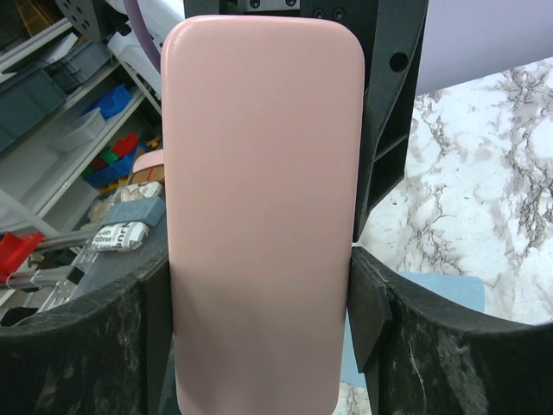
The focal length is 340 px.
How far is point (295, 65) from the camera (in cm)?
10.5
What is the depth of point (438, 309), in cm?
7.7
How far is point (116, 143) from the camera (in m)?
2.30
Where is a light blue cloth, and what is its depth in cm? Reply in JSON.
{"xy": [463, 290], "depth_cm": 35.3}
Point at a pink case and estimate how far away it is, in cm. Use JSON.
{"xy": [263, 91], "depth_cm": 10.8}
